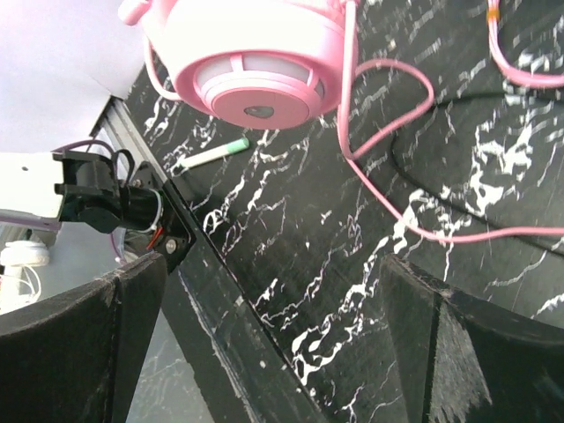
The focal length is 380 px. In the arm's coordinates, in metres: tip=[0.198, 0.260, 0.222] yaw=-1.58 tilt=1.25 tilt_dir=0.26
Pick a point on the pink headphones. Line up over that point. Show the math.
Pink headphones: pixel (263, 70)
Where the gripper would land: (440, 291)
Offset right in the image ~ -0.006 m
Offset up in the image ~ 0.091 m
Image right, in the arm's axes = (cos(yaw), sin(yaw)) = (cos(-1.58), sin(-1.58)) = (-0.009, -1.000)
Image up, in the arm's axes = (-sin(yaw), cos(yaw)) = (1.000, -0.009)
Move = offset right * image right + offset up * image up = -0.006 * (-0.009, -1.000) + 0.091 * (1.000, -0.009) = (0.091, 0.005) m
Goal = tip + move = (0.198, 0.260) + (0.091, 0.005) = (0.289, 0.265) m
Distance to move = sqrt(0.091**2 + 0.005**2) = 0.091 m
Lined up before the move (within 0.02 m)? 0.091 >= 0.02, so no
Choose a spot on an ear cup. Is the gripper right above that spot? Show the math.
Ear cup: pixel (249, 52)
Where the gripper would land: (440, 291)
Offset right in the image ~ -0.006 m
Offset up in the image ~ 0.095 m
Image right, in the arm's axes = (cos(yaw), sin(yaw)) = (cos(-1.58), sin(-1.58)) = (-0.009, -1.000)
Image up, in the arm's axes = (-sin(yaw), cos(yaw)) = (1.000, -0.009)
Move = offset right * image right + offset up * image up = -0.006 * (-0.009, -1.000) + 0.095 * (1.000, -0.009) = (0.095, 0.005) m
Goal = tip + move = (0.198, 0.260) + (0.095, 0.005) = (0.293, 0.265) m
Distance to move = sqrt(0.095**2 + 0.005**2) = 0.095 m
Lined up (within 0.02 m)? 0.095 >= 0.02, so no
